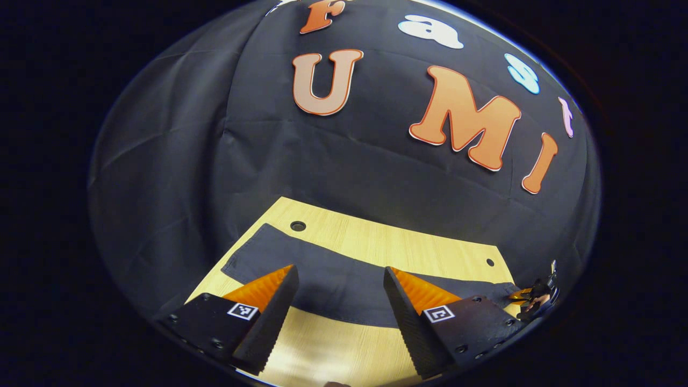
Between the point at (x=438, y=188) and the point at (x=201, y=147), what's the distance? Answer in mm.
957 millimeters or so.
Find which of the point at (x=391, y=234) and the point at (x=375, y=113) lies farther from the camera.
I think the point at (x=391, y=234).
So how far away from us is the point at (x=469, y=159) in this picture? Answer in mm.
453 millimeters, roughly.
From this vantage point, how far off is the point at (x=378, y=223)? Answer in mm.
The depth is 692 millimeters.
